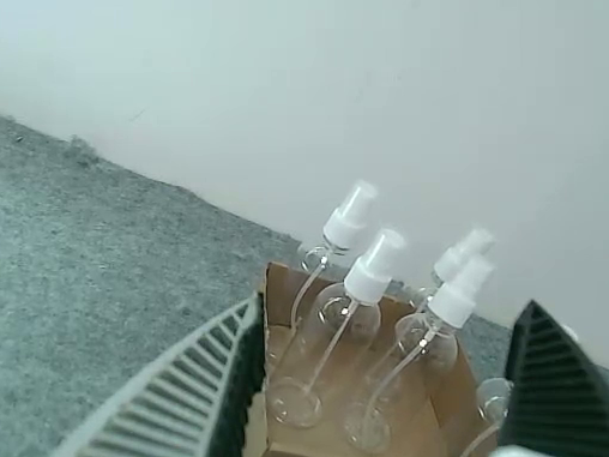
Prompt: Find the distance between the point at column 119, row 140 and the camera.
Response: 520 mm, roughly.

Prompt: please estimate depth for the point at column 198, row 65
Response: Roughly 480 mm from the viewpoint.

Prompt: Kindly provide the distance between the point at column 552, row 131 and the point at column 212, row 307.
Response: Just about 331 mm.

Prompt: Checking: how far is the point at column 351, row 340 from my camera right now?
Response: It's roughly 322 mm from the lens.

